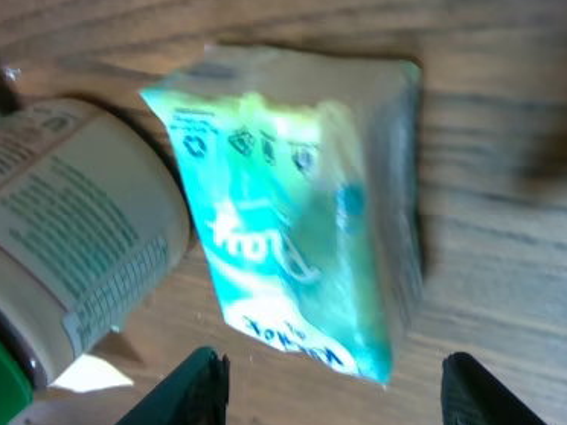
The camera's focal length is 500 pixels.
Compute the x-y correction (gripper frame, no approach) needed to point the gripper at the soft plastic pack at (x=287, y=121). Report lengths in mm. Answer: 10 mm to the left, 47 mm up
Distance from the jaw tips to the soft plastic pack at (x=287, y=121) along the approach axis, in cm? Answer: 1.2 cm
